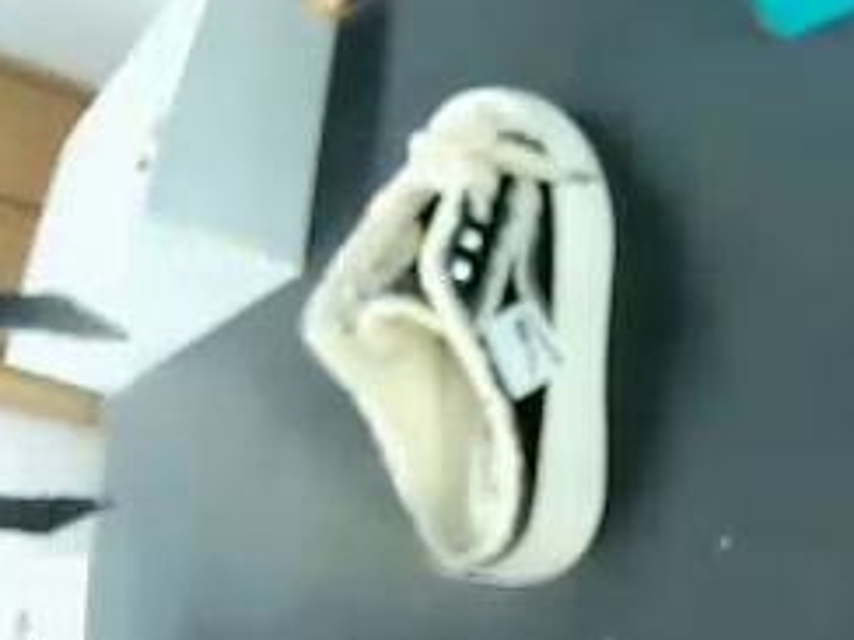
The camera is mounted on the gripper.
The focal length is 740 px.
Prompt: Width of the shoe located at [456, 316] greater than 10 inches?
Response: No.

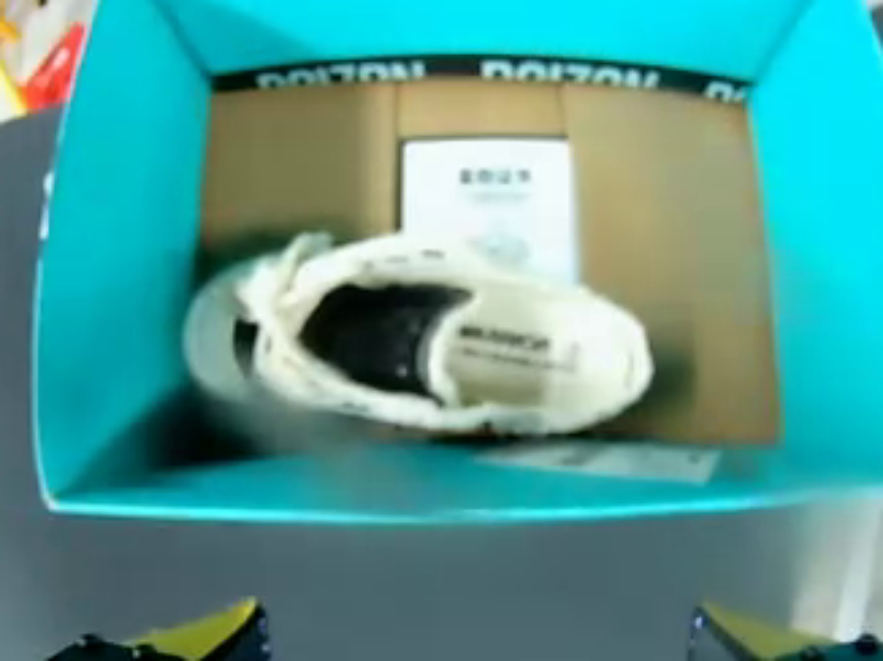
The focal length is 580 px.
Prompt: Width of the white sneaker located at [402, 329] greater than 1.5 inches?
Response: Yes.

